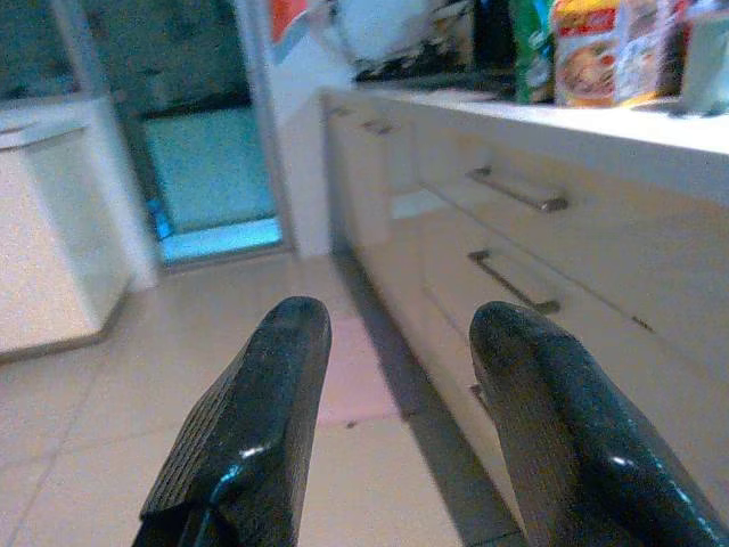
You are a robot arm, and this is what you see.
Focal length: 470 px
The z-distance from the camera to the point at (499, 376) is 8.8 centimeters.
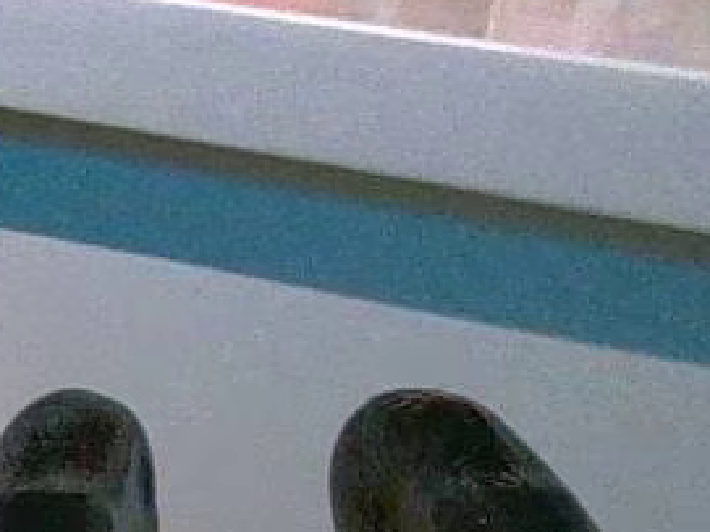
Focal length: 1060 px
The z-distance from the camera to the point at (77, 187) is 30.5 centimeters.
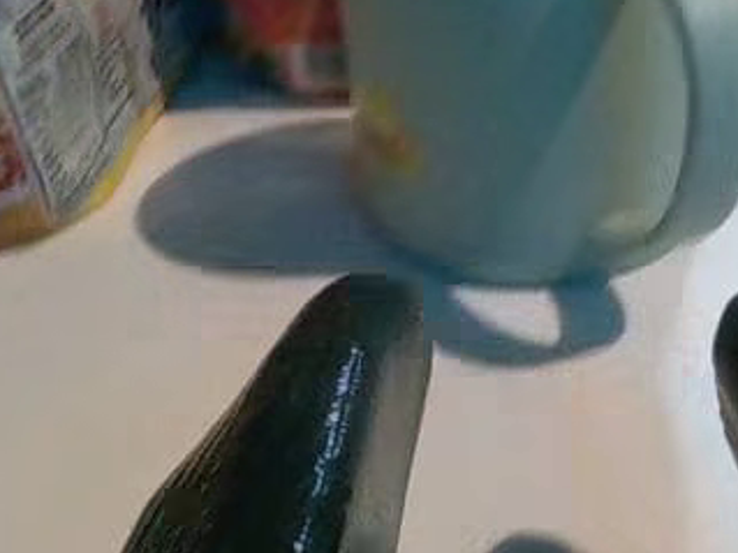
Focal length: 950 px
The z-distance from the camera to the point at (119, 31) is 25.9 centimeters.
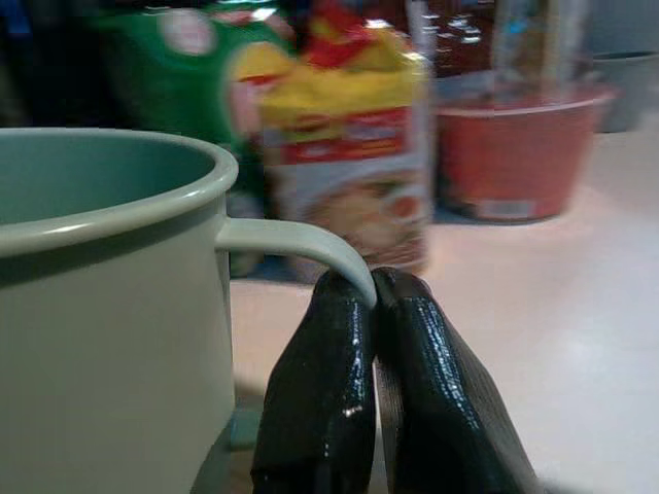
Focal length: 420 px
The z-distance from the camera to the point at (5, 328) is 6.1 centimeters.
